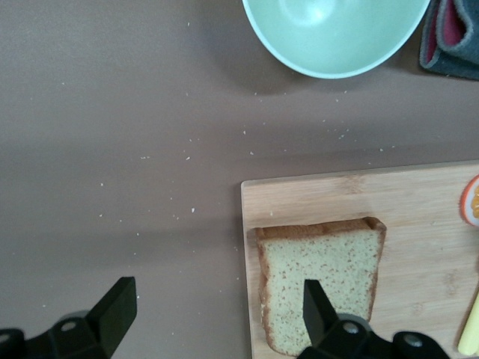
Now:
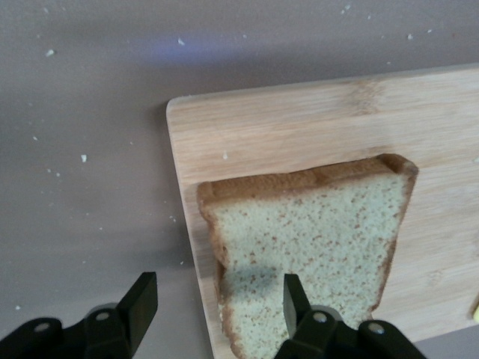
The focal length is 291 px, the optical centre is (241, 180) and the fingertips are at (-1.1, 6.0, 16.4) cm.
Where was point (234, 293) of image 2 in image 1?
[271, 297]
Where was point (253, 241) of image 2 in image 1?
[285, 264]
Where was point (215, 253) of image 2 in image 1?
[262, 269]
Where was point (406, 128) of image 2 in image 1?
[380, 202]
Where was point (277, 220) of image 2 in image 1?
[299, 252]
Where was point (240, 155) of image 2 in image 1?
[280, 213]
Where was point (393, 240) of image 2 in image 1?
[375, 272]
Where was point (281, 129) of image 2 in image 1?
[304, 200]
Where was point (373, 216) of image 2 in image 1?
[359, 255]
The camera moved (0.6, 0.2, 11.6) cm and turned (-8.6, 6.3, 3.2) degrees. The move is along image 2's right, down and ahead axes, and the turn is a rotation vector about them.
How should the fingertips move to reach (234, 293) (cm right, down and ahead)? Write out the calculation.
Match in image 1: (271, 297)
Lens distortion: small
With the camera's turn undone = (271, 297) rotated by (8.6, -6.3, -3.2) degrees = (243, 247)
Parallax in y = 247 - 293 = -46 px
Pixels from centre = 247 - 180 = 67 px
Depth = (focal length * move down - pixels from centre * move ahead) / parallax = (291 * 0.2 - 67 * 11.6) / (-46) = (58.2 - 777.2) / (-46) = -719 / (-46) = 15.6 cm
Right of the camera = (x - centre x) * depth / focal length = (234 - 241) * 15.6 / 291 = -0.4 cm
Down from the camera = (y - centre y) * depth / focal length = (293 - 180) * 15.6 / 291 = 6.1 cm
From the fingertips = (right, down, depth) - fingertips = (-0.4, 6.1, 15.6) - (-1.1, 6.0, 16.4) = (0.7, 0.1, -0.8) cm
Between the fingers? yes
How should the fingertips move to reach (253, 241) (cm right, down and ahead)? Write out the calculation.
Match in image 1: (285, 264)
Lens distortion: small
With the camera's turn undone = (285, 264) rotated by (8.6, -6.3, -3.2) degrees = (255, 216)
Parallax in y = 216 - 241 = -25 px
Pixels from centre = 216 - 180 = 36 px
Depth = (focal length * move down - pixels from centre * move ahead) / parallax = (291 * 0.2 - 36 * 11.6) / (-25) = (58.2 - 417.6) / (-25) = -359.4 / (-25) = 14.4 cm
Right of the camera = (x - centre x) * depth / focal length = (253 - 241) * 14.4 / 291 = 0.6 cm
Down from the camera = (y - centre y) * depth / focal length = (241 - 180) * 14.4 / 291 = 3.0 cm
From the fingertips = (right, down, depth) - fingertips = (0.6, 3.0, 14.4) - (-1.1, 6.0, 16.4) = (1.7, -3.0, -2.0) cm
Between the fingers? no
